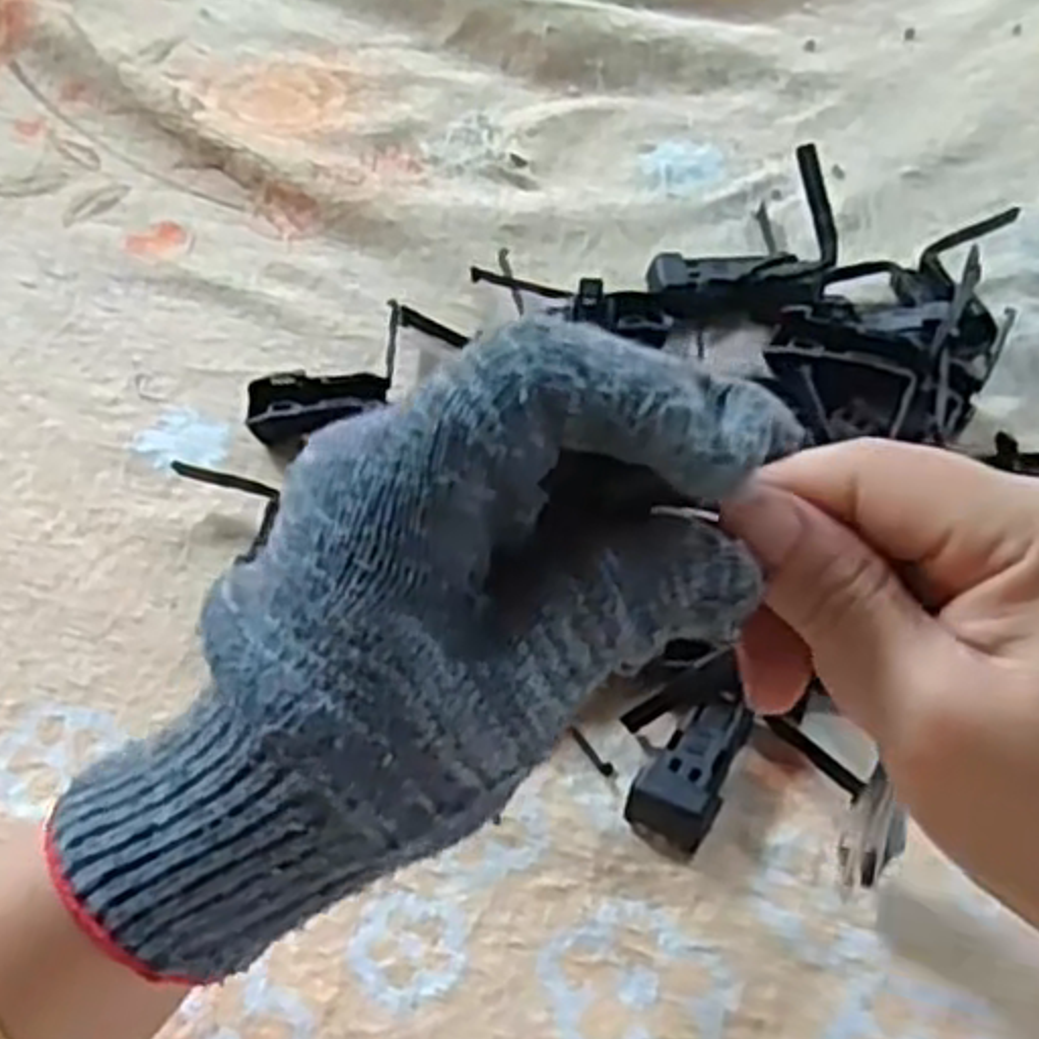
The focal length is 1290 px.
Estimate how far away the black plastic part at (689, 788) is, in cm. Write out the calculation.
Endpoints: (730, 699), (651, 844)
True size ≈ 4.2 cm
Size in the image = √((730 − 651)² + (844 − 699)²) = 165 px
Depth = focal length × true size / size in the image = 1290 × 4.2 / 165 = 32.8 cm
